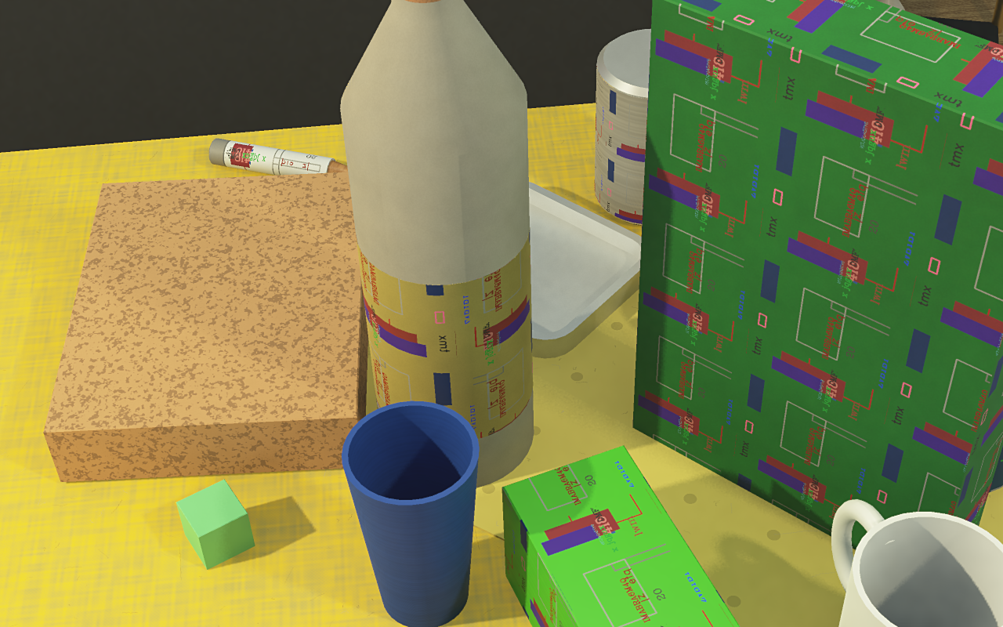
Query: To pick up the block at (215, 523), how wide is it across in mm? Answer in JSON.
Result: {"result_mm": 34}
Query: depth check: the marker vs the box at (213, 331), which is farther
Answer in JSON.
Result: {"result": "marker"}
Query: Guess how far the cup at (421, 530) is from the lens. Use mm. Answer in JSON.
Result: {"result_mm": 715}
